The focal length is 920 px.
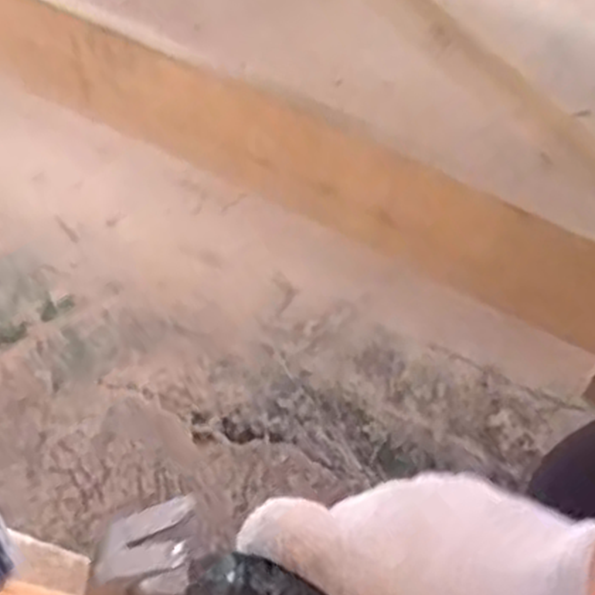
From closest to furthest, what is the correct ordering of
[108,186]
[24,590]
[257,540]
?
1. [257,540]
2. [24,590]
3. [108,186]

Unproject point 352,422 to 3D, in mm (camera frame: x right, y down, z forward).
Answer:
(57, 131, 955)

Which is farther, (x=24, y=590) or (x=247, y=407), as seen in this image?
(x=247, y=407)

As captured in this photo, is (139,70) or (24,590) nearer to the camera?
(24,590)

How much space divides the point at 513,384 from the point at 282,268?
0.289 meters

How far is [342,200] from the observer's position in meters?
0.900

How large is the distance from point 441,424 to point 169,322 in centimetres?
31.3

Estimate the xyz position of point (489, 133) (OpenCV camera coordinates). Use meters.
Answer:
(0.151, -0.128, 0.738)

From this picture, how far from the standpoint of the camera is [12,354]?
0.981m

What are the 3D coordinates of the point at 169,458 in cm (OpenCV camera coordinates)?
(-13.0, 16.3, 92.7)

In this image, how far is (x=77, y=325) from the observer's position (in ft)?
3.307

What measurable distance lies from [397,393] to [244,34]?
1.905 ft

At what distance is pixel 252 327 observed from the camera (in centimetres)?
101.0

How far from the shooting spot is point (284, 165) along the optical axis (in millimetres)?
914

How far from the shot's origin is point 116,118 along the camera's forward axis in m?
1.008

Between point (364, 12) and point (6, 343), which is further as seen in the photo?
point (6, 343)

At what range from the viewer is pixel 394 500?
315 mm

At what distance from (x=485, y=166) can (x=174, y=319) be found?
1.315ft

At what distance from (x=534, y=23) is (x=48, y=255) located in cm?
75.5

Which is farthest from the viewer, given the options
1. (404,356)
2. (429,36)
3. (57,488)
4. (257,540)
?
(404,356)

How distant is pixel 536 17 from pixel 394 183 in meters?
0.626

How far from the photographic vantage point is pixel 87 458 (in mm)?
926

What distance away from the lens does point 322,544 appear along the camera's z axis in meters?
0.302
